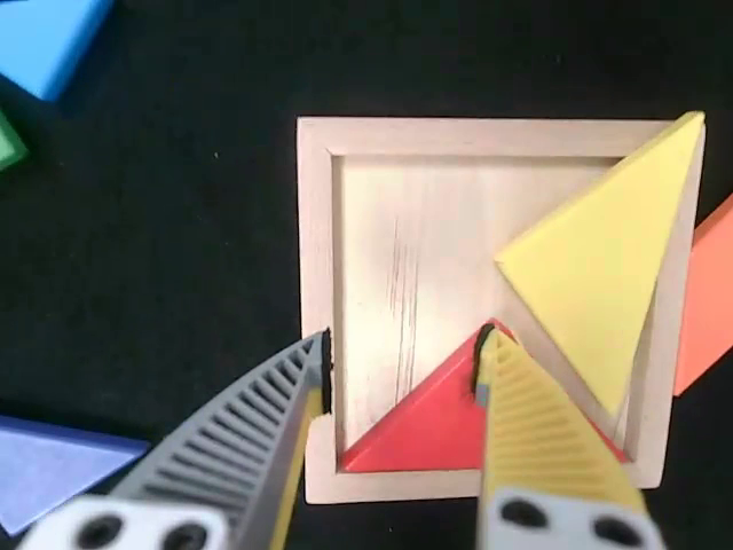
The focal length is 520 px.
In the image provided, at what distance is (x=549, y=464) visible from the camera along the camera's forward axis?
8.7 centimetres

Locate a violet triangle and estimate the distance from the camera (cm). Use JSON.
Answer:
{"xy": [47, 464], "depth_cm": 16.0}

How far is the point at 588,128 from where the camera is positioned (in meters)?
0.150

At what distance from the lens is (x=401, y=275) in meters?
0.156

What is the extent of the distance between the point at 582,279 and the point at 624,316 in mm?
19

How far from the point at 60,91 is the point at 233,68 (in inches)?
1.87

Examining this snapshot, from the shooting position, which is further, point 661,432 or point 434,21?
point 661,432

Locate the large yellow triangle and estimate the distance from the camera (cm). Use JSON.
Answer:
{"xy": [601, 275], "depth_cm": 15.9}

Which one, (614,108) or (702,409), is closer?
(614,108)

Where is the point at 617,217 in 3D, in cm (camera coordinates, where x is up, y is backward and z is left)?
(1.5, -15.4, -7.8)

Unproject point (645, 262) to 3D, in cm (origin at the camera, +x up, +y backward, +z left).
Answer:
(0.2, -15.9, -8.8)

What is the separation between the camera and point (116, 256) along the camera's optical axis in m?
0.157

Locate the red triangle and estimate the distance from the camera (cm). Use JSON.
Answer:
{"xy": [428, 423], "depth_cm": 16.1}

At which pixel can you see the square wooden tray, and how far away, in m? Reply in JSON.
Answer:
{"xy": [315, 229], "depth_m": 0.150}

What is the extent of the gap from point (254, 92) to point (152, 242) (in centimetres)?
5.4

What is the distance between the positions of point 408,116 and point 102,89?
87 millimetres

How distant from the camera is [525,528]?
0.241 feet

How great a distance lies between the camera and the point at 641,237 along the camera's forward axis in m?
0.157

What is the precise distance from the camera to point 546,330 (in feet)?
0.533

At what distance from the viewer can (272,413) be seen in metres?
0.099

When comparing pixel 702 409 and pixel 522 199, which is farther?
pixel 702 409
